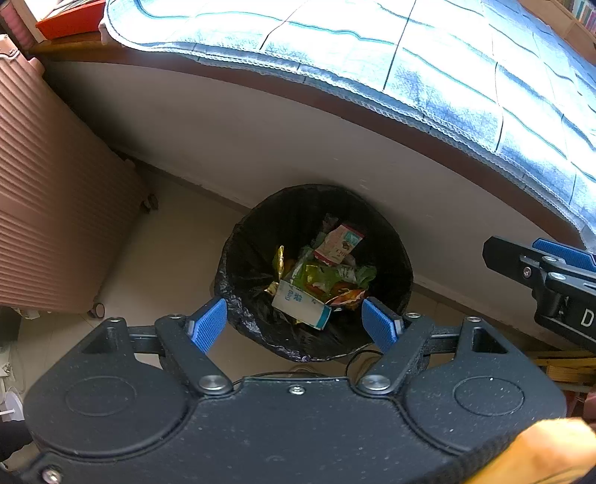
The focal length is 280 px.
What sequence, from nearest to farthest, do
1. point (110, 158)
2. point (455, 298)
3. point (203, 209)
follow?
point (110, 158) < point (455, 298) < point (203, 209)

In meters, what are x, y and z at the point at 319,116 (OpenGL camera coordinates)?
(0.026, 0.138, -0.303)

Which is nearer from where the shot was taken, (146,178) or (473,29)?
(473,29)

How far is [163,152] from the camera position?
671 millimetres

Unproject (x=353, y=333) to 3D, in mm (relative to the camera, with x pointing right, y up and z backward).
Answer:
(103, -176, -483)

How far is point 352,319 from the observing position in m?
0.523

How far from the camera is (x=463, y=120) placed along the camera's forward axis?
0.186 metres

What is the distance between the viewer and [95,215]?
60.4 centimetres

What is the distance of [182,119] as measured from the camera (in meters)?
0.452

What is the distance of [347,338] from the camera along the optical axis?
470 mm

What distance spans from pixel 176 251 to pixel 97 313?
1.173 ft

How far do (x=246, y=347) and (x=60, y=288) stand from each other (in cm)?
55.8

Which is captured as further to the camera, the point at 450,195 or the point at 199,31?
the point at 450,195

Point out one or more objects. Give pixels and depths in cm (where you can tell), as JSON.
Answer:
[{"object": "black bag", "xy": [246, 298]}, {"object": "trash bin", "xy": [317, 272], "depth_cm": 56.9}, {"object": "small carton", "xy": [302, 303], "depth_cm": 55.1}, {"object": "bed", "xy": [409, 68], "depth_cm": 19.1}]

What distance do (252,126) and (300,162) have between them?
100 mm

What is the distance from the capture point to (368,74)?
194 mm

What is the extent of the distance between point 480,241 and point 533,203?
0.608ft

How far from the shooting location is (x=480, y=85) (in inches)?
7.85
